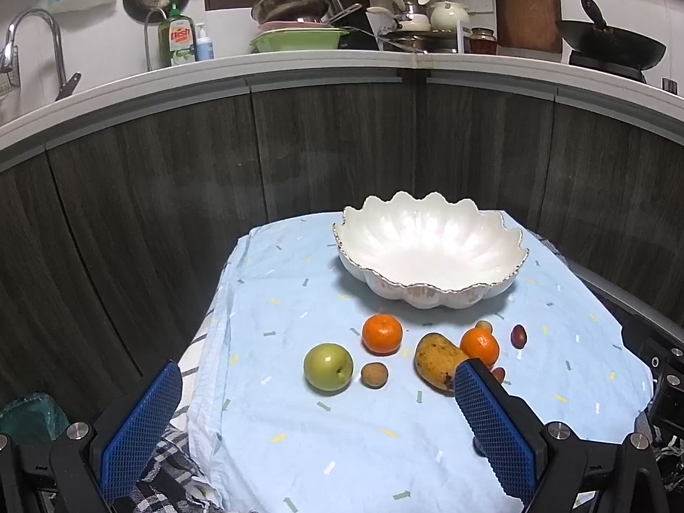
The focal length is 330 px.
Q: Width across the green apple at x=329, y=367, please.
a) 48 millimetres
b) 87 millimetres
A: a
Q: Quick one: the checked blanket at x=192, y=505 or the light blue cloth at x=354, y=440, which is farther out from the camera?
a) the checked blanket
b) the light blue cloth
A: b
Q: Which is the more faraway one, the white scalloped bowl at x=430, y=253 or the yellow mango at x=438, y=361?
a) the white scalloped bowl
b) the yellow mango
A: a
